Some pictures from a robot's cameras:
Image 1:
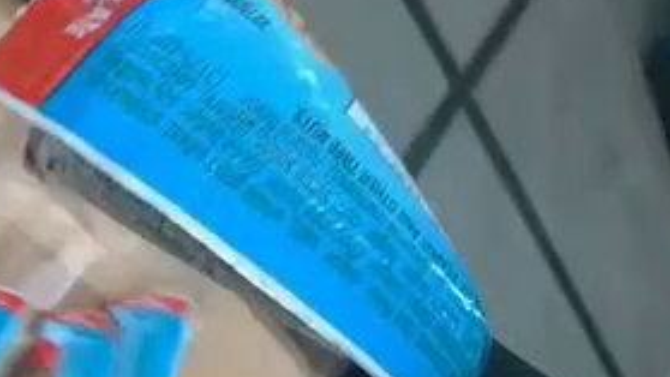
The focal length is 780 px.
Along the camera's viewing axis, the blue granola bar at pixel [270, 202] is 8.5 centimetres out.
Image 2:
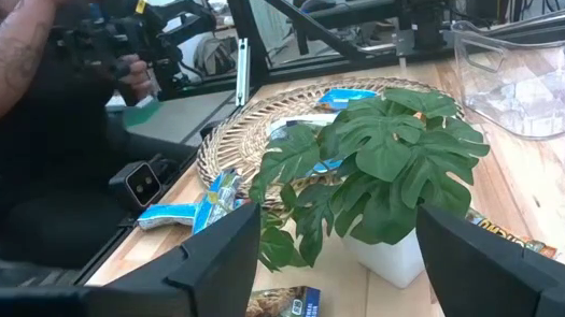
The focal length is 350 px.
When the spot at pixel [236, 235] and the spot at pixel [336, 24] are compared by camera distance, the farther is the spot at pixel [336, 24].
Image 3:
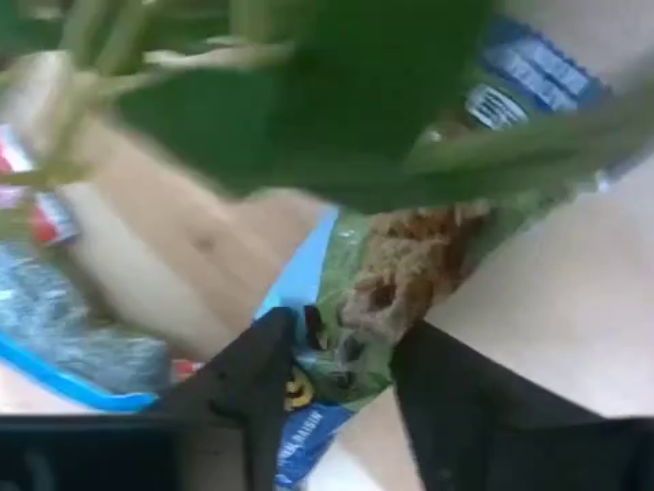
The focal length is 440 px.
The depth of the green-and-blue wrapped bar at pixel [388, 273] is 9.1 centimetres.
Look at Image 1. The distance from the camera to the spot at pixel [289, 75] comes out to 8.8 centimetres.
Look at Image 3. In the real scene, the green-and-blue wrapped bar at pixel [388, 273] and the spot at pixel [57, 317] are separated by 8.3 centimetres, point to point.
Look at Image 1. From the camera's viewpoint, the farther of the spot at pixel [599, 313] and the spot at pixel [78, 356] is the spot at pixel [599, 313].
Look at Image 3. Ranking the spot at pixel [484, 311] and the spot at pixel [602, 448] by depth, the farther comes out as the spot at pixel [484, 311].
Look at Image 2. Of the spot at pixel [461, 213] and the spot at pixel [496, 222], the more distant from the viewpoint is the spot at pixel [496, 222].
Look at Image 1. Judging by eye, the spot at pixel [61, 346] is 32.8 centimetres from the camera.
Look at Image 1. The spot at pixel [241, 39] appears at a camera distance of 8.7 centimetres.
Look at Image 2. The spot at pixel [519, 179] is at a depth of 31.8 centimetres.
